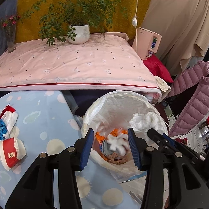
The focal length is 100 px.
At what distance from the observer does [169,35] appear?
0.618 metres

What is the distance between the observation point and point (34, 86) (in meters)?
0.299

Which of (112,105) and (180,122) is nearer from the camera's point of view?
(112,105)

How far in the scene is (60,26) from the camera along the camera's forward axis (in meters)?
0.409

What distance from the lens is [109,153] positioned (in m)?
0.359

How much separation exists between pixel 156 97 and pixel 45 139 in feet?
1.546

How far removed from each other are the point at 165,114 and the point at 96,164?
0.714 metres

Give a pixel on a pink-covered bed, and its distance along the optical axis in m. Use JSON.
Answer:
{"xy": [71, 67], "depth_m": 0.366}

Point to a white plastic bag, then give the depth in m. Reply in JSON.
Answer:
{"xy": [119, 103], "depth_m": 0.353}

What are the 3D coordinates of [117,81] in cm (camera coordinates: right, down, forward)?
(4.5, -8.1, 34.2)

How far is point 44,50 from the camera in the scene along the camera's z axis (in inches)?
18.78

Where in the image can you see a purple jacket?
(197, 98)

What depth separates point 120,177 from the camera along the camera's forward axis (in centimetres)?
21.2

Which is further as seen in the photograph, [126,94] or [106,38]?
[106,38]

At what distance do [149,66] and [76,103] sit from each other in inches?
22.74

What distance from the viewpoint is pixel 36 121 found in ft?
0.800

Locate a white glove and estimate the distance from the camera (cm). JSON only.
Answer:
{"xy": [117, 144], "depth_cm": 36.0}

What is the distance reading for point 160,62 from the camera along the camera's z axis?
2.282 ft

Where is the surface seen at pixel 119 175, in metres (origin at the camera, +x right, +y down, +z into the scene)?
(0.038, 0.190, 0.210)

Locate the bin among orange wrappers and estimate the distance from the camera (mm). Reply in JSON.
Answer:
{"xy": [115, 133], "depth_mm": 415}

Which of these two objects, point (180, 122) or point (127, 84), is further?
point (180, 122)

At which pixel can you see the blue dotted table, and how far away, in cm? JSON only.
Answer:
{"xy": [46, 118], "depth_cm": 25.4}

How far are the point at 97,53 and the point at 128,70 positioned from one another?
0.691 feet
